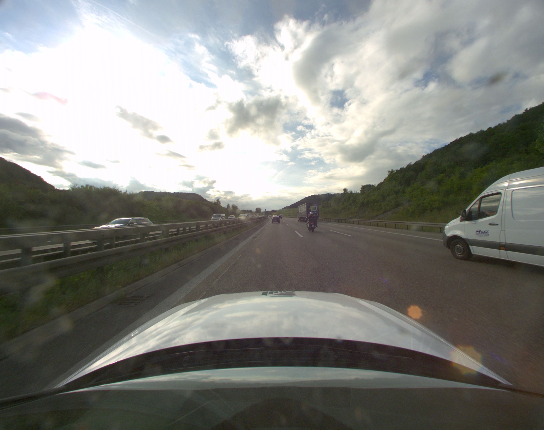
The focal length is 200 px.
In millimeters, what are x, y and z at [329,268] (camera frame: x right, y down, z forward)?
(1511, 1524, 5704)

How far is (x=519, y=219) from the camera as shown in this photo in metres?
5.00

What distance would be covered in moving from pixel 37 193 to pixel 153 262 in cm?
2866

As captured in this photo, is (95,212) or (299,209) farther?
(299,209)

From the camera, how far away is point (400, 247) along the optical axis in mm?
8954

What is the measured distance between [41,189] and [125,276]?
34559 millimetres

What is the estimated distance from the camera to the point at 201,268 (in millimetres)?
5936

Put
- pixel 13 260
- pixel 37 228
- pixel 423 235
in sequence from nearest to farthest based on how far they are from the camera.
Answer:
pixel 13 260
pixel 423 235
pixel 37 228

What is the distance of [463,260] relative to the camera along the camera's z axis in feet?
21.1

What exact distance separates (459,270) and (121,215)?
41743 millimetres

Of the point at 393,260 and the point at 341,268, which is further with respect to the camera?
the point at 393,260

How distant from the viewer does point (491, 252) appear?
5691 millimetres

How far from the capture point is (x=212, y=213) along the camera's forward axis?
3054 inches

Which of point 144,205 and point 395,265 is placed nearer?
point 395,265

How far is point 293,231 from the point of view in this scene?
62.4ft

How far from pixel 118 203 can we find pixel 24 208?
13473 millimetres

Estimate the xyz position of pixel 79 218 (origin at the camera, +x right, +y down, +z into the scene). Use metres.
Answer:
(-23.75, 0.50, 24.64)

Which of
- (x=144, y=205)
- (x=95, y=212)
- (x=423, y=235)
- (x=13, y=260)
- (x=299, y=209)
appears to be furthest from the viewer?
(x=299, y=209)

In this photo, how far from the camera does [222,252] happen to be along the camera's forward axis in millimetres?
8588

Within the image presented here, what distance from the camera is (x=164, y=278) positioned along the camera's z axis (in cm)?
514

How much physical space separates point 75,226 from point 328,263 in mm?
26835

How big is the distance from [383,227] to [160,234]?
21.2 meters

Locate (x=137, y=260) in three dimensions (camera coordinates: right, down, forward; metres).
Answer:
(-3.89, 1.30, 5.71)
